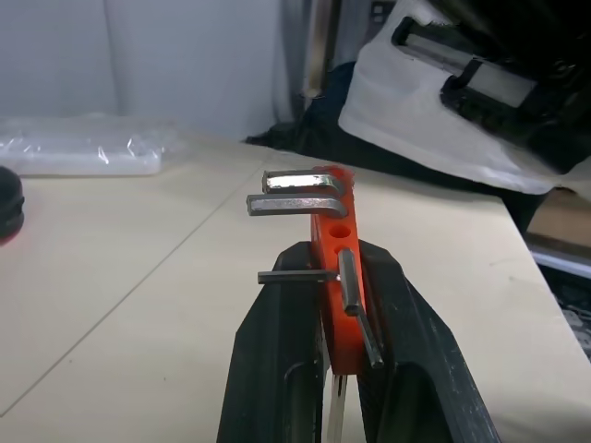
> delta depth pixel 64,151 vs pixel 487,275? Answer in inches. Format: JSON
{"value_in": 2.6}
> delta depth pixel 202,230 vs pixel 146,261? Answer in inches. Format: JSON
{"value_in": 2.4}
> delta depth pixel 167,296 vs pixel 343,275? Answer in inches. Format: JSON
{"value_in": 9.2}
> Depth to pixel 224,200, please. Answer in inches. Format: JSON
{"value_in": 18.6}
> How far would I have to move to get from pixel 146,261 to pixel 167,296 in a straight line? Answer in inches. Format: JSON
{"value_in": 2.2}
